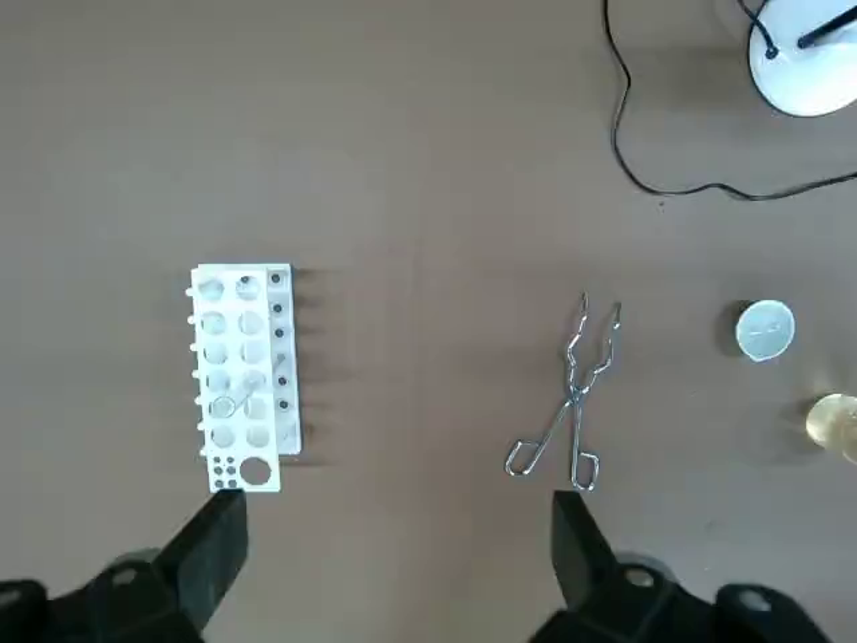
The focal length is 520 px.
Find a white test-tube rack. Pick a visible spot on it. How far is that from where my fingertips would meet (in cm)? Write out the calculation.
Where the fingertips would meet: at (403, 497), depth ≈ 15.6 cm
White test-tube rack: at (245, 375), depth ≈ 49.2 cm
Forward = object depth - fingertip depth = 49.2 - 15.6 = 33.6 cm
Right of the fingertips ≈ -16.7 cm
Down from the fingertips ≈ -0.6 cm
Distance = √(forward² + right² + down²) = √(33.6² + (-16.7)² + (-0.6)²) = 37.5 cm
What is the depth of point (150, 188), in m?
0.551
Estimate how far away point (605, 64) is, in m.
0.536
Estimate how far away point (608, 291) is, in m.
0.580
